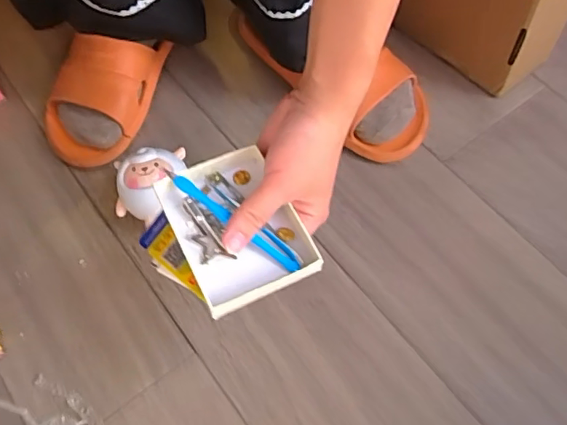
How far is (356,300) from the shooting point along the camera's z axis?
17.40 inches

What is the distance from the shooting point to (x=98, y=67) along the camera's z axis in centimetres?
52.8

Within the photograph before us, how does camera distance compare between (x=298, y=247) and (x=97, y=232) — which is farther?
(x=97, y=232)

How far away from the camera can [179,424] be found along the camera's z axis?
15.81 inches

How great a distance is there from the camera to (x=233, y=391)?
410mm

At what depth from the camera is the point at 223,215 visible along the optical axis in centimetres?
31.3

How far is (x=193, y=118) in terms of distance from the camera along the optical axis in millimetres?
558

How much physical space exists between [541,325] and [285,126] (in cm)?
28.3

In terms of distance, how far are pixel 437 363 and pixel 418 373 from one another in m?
0.019

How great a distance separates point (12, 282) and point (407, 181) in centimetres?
38.7

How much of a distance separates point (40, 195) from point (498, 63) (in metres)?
0.470

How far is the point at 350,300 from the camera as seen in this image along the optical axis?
0.442 meters

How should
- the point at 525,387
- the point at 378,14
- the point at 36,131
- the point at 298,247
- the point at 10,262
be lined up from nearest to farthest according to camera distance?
the point at 378,14
the point at 298,247
the point at 525,387
the point at 10,262
the point at 36,131

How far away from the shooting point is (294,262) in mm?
309

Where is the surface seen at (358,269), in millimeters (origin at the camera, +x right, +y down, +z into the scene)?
(68, 53, 458)

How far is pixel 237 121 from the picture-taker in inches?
21.67

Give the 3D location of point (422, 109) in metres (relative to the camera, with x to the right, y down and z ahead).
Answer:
(0.139, -0.102, 0.513)

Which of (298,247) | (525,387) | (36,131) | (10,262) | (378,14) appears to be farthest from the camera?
(36,131)

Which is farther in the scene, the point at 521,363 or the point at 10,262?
the point at 10,262

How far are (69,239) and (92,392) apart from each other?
152 millimetres

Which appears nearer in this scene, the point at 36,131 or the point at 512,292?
the point at 512,292

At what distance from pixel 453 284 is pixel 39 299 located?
376mm

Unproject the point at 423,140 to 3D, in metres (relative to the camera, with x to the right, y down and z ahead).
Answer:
(0.139, -0.070, 0.508)
